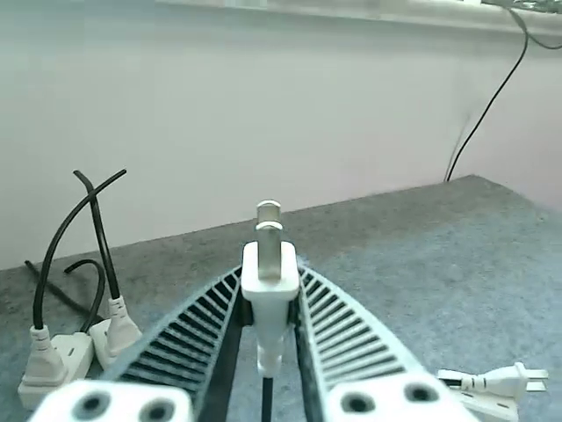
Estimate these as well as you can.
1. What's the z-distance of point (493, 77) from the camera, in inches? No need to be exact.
That's 24 inches.
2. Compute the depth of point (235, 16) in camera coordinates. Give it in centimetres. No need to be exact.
I'd say 39 centimetres.
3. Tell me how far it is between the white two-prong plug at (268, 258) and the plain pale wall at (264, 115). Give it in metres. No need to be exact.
Straight line: 0.35 metres.
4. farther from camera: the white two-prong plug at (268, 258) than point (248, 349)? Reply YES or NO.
NO.
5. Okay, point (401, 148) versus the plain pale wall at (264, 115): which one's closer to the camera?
The nearer one is the plain pale wall at (264, 115).
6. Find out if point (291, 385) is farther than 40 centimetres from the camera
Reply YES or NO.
NO.
